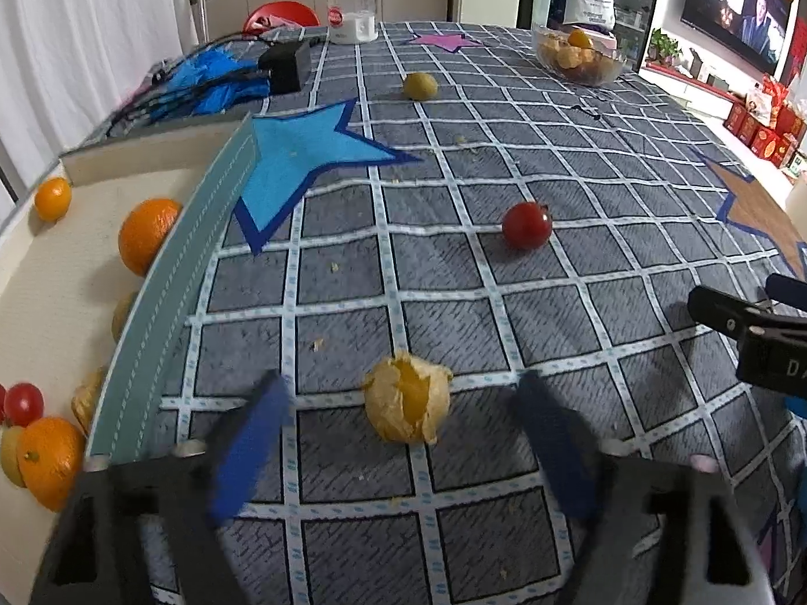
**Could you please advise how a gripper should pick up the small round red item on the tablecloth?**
Gently, with a light grip

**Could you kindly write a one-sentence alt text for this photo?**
A gripper reaches over a table with a checked, star-patterned cloth, with small fruits scattered on it and more in an open box at the left.

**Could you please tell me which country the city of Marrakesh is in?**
Morocco

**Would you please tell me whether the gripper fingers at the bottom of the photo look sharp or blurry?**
Blurry

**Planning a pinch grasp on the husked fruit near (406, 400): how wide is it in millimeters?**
approximately 25 mm

